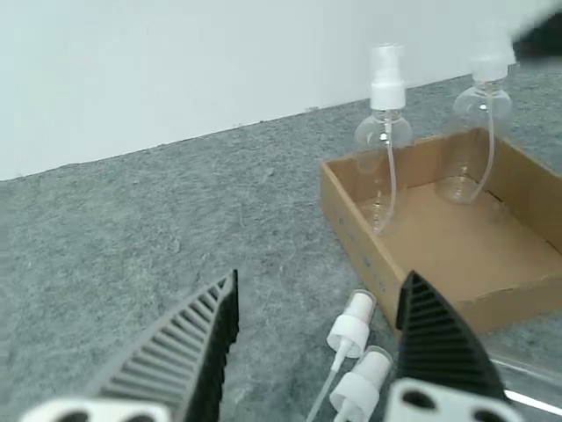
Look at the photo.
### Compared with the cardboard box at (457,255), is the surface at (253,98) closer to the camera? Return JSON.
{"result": false}

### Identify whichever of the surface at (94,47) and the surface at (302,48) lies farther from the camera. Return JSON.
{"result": "surface at (302,48)"}

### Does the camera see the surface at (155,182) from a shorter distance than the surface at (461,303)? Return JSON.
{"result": false}

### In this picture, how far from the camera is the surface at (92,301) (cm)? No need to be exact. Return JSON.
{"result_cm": 28}

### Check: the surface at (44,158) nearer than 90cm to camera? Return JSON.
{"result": true}

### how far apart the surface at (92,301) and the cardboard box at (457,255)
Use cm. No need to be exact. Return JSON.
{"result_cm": 26}

